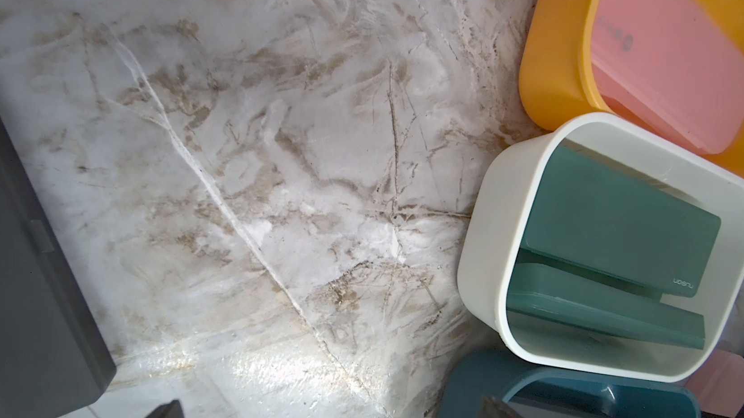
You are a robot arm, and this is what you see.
As seen from the wrist camera, should the pink pencil case at (675, 78) be pushed left or right so that it lines up with the gripper? Left
Which vertical image direction gets the gripper out of the way of the pink pencil case at (675, 78)? Down
